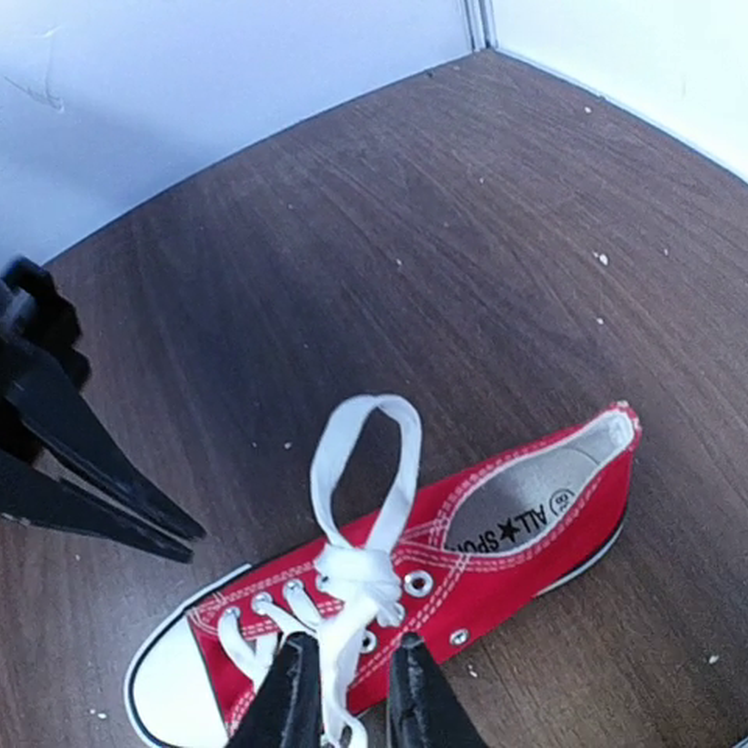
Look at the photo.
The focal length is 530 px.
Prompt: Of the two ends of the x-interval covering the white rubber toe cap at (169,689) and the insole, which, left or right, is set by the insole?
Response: right

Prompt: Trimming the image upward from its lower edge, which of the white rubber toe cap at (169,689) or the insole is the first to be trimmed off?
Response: the white rubber toe cap

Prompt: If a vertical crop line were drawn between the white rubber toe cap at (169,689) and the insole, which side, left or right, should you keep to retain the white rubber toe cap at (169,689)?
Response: left

